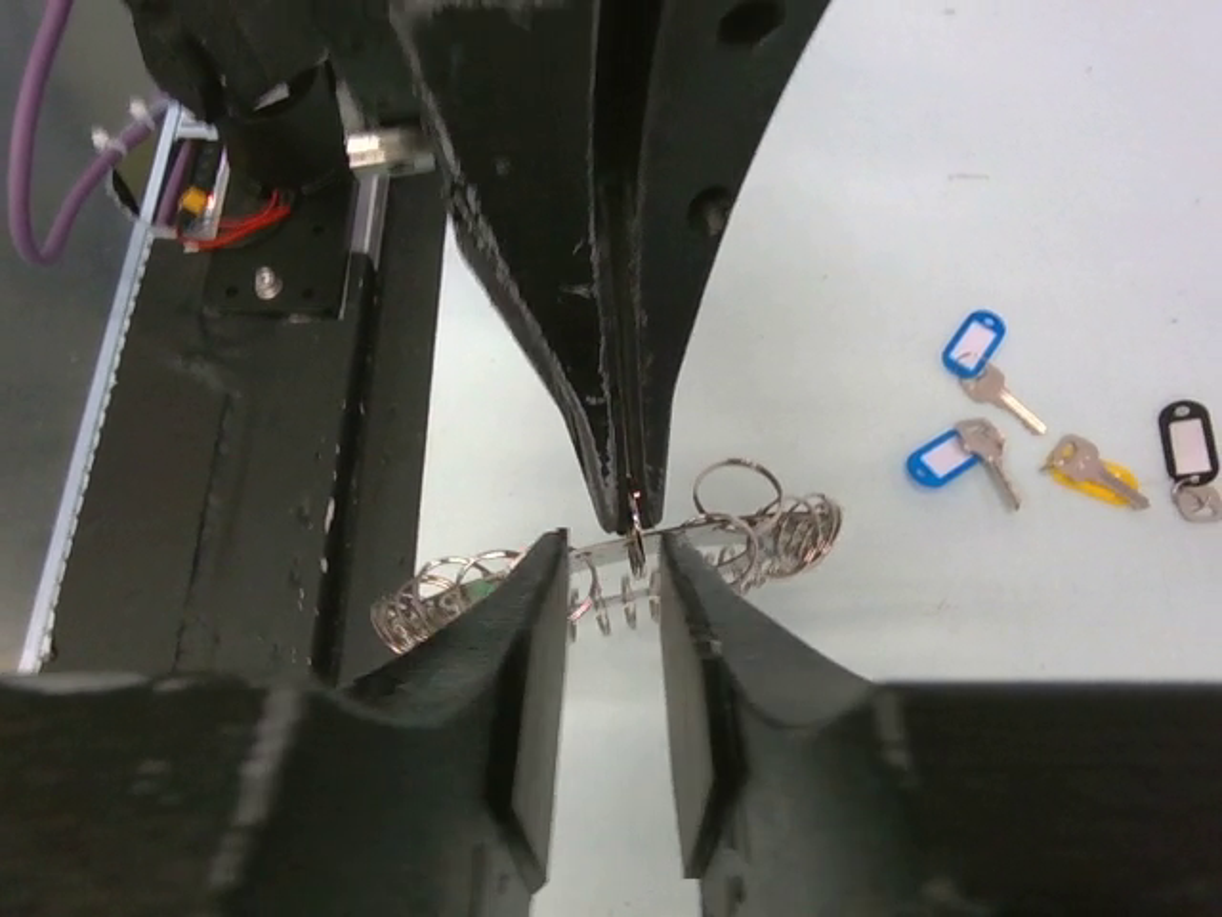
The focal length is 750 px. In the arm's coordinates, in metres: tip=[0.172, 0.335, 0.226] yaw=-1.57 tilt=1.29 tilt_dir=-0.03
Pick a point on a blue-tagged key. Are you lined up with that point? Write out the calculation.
Blue-tagged key: pixel (982, 333)
Spot straight below the gripper: (584, 676)
Error right in the picture: about 0.219 m
Error up in the picture: about 0.183 m
Picture right, in the arm's axes = (cos(yaw), sin(yaw)) = (cos(-1.57), sin(-1.57)) = (0.001, -1.000)
Picture up, in the arm's axes = (-sin(yaw), cos(yaw)) = (1.000, 0.001)
Move = error right * picture right + error up * picture up = 0.219 * (0.001, -1.000) + 0.183 * (1.000, 0.001) = (0.183, -0.219) m
New position = tip + move = (0.172, 0.335) + (0.183, -0.219) = (0.355, 0.116) m
Length of the move = sqrt(0.183^2 + (-0.219)^2) = 0.285 m
Lined up (within 0.02 m)? 0.285 >= 0.02, so no
